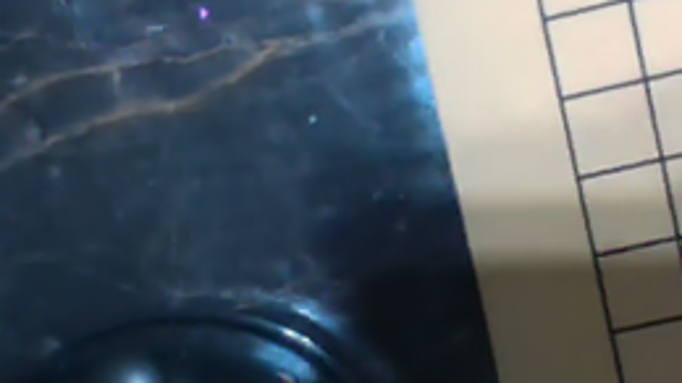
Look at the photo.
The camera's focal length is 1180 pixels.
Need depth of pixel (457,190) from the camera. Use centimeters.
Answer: 33.4 centimeters.
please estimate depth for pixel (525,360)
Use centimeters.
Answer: 33.6 centimeters.
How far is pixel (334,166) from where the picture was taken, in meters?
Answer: 0.338 meters.
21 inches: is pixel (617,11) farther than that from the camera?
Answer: No.
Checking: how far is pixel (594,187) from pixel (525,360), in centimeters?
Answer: 5.3 centimeters.
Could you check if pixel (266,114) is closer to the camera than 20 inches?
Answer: Yes.
